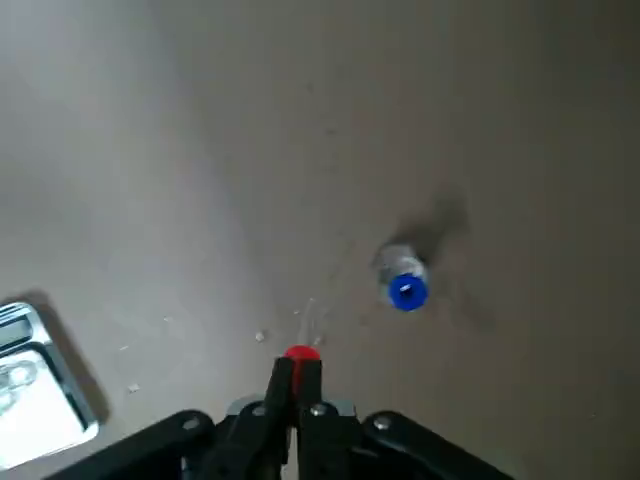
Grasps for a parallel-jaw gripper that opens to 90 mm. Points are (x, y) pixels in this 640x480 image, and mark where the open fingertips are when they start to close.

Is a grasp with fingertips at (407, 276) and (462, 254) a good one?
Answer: No

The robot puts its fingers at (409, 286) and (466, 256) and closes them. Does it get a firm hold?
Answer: No

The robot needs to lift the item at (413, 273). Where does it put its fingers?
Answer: [[373, 295], [428, 263]]

